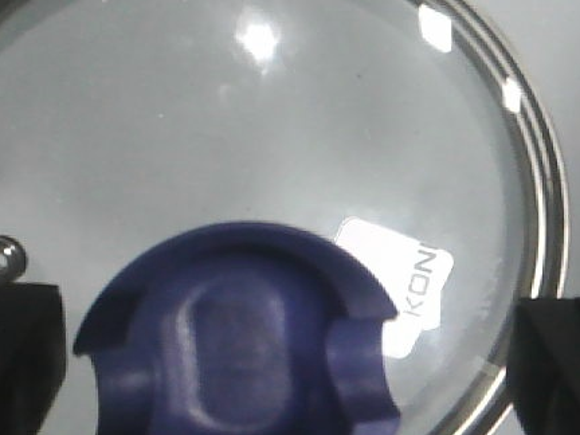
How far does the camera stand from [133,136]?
16.3cm

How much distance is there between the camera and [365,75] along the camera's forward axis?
0.17 m

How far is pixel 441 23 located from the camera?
163 millimetres

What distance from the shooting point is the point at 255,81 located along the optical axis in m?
0.16

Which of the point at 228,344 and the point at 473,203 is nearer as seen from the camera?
the point at 228,344

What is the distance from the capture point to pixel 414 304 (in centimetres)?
18.7

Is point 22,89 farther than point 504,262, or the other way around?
point 504,262

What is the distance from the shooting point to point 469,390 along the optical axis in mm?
194

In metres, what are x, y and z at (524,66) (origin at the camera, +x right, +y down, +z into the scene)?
(0.059, -0.038, 0.164)

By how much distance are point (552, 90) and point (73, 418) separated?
0.514ft

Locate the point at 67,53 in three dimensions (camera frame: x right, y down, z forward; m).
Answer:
(-0.052, -0.039, 0.155)

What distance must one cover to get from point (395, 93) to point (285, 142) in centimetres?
3.1

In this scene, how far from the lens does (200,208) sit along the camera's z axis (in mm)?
171

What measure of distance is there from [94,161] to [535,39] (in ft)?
0.38

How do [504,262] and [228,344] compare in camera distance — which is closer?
[228,344]

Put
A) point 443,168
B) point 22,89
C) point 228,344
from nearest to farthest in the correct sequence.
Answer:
point 228,344, point 22,89, point 443,168

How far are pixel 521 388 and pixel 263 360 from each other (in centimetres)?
4.8

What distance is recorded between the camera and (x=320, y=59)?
0.535 feet

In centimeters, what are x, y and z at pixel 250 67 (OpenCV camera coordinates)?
(-1.0, -3.7, 16.2)

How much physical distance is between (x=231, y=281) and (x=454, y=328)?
0.307 ft

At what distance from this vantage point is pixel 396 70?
0.17 meters

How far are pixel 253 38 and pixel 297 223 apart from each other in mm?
50

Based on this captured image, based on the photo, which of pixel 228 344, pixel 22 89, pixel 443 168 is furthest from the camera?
pixel 443 168
